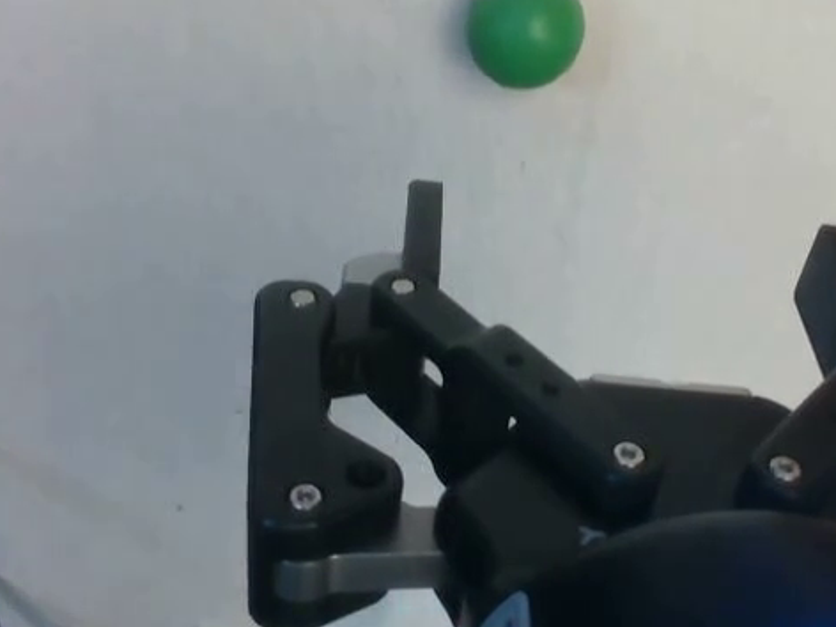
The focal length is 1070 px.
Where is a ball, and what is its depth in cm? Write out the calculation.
Position in the image: (525, 23)
Edge pixels: (464, 26), (585, 26)
Size in the image = 585 - 464 = 121 px
Actual size ≈ 4.3 cm
Depth = focal length × actual size / size in the image = 1070 × 4.3 / 121 = 38.0 cm
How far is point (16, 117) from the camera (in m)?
0.460
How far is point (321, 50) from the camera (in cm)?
43.2
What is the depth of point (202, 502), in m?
0.604
